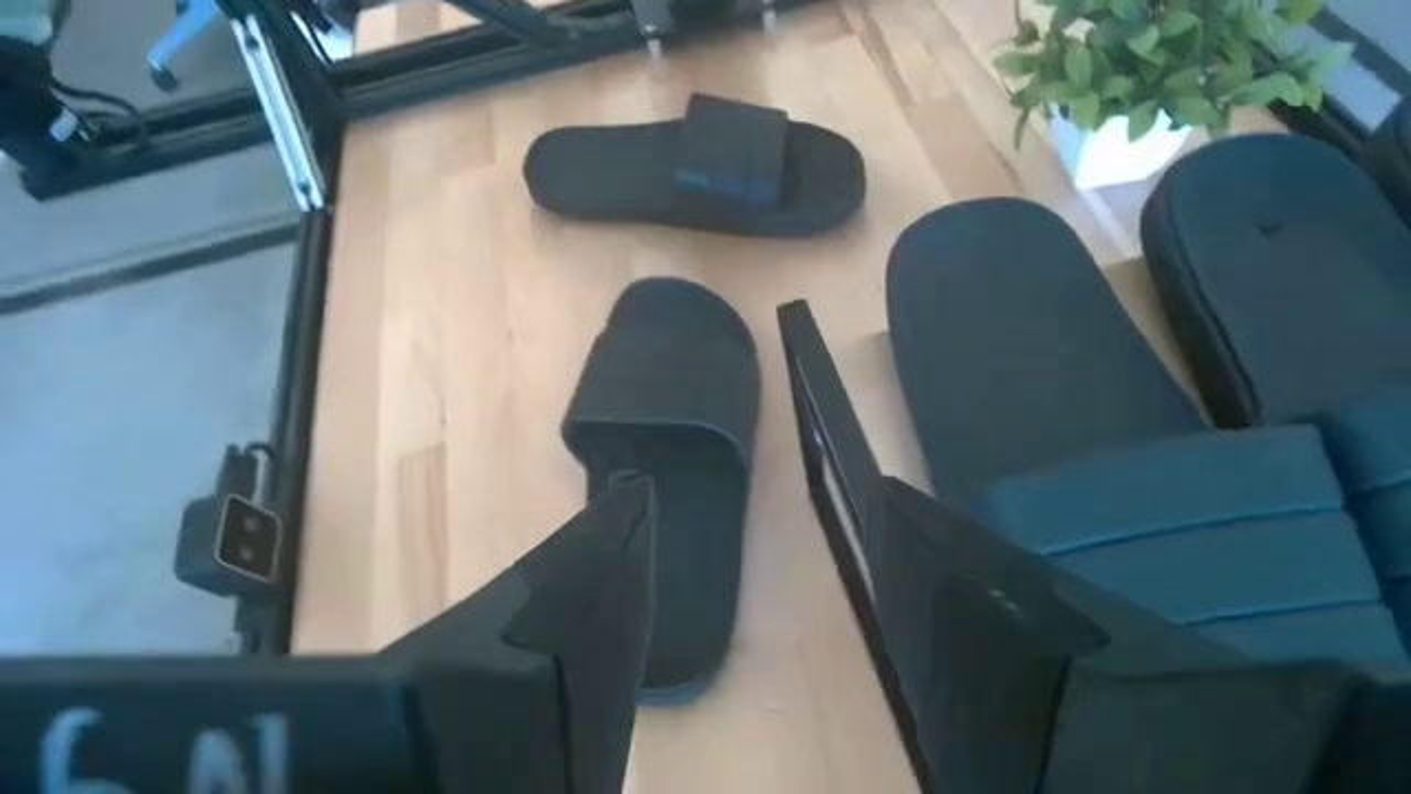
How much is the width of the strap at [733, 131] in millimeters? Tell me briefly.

About 78 millimeters.

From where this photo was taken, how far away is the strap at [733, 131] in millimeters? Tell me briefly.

Maybe 518 millimeters.

